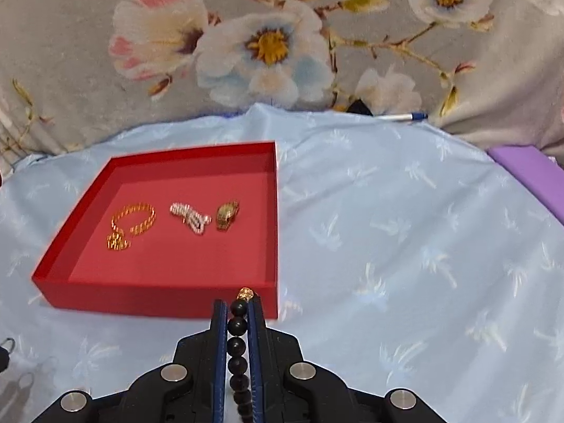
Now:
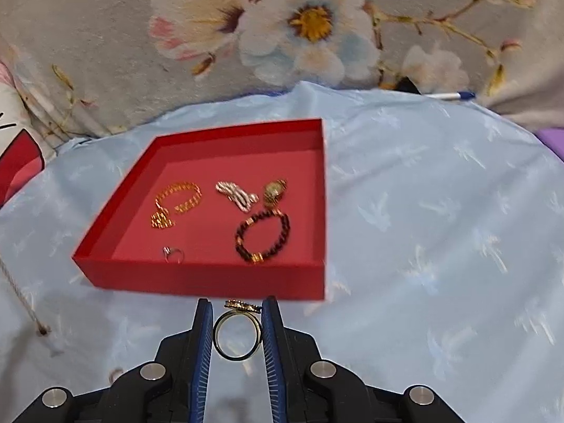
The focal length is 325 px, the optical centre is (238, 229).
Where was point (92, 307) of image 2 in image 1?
[51, 327]
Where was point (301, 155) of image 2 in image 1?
[254, 177]
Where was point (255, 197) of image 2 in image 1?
[208, 219]
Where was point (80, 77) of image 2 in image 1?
[39, 93]
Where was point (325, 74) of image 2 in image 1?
[279, 96]
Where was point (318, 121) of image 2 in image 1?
[271, 144]
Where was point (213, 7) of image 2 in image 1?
[173, 28]
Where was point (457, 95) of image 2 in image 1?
[409, 116]
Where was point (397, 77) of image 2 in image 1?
[350, 100]
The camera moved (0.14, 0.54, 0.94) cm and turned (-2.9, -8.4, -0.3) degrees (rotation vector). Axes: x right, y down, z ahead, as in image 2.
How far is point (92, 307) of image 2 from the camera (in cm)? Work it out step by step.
In image 1: (51, 327)
Lens distortion: too large to triangulate
Depth by eye ≈ 30.6 cm
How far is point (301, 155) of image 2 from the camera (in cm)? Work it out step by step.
In image 1: (254, 177)
Lens distortion: small
With the camera's turn undone = (254, 177) rotated by (2.9, 8.4, 0.3) degrees = (303, 159)
Disparity in y = 159 - 155 = 4 px, too small to triangulate
Depth by eye ≈ 42.1 cm
